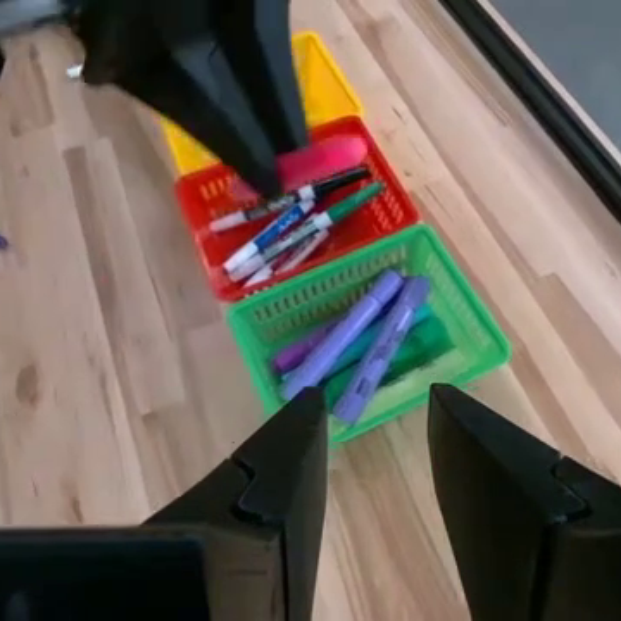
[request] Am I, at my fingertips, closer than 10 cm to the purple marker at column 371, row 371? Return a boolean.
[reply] False
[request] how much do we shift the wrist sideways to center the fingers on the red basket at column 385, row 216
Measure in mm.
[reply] My estimate is 32 mm right.
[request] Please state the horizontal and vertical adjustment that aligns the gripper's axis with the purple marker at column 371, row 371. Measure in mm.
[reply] It's 17 mm right and 110 mm down in the gripper's frame.
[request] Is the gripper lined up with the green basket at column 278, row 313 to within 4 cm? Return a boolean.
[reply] False
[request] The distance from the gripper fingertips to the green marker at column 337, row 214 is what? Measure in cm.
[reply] roughly 32.4 cm
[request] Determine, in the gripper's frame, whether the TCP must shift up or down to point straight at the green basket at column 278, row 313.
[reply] For pointing at the green basket at column 278, row 313, the required vertical shift in the gripper's frame is down.
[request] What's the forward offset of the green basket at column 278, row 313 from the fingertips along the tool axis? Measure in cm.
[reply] 26.6 cm from the fingertips.
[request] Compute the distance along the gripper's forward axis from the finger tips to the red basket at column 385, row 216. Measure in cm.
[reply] 33.4 cm forward.
